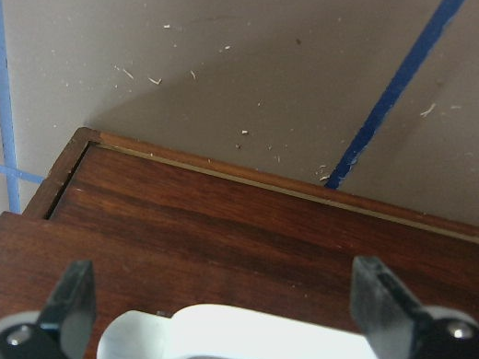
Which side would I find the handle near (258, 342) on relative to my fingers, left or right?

Right

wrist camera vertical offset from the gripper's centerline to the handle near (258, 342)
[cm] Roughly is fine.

4cm down

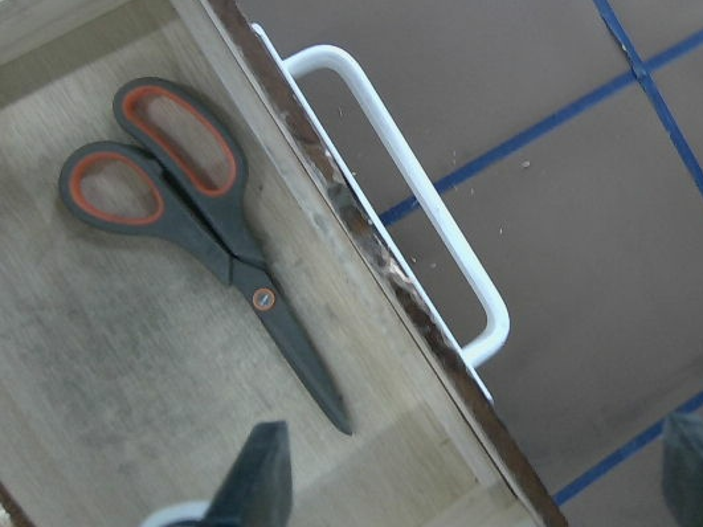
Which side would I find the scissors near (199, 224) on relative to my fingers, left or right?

Left

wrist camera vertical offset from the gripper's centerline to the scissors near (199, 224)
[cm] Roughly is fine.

4cm up

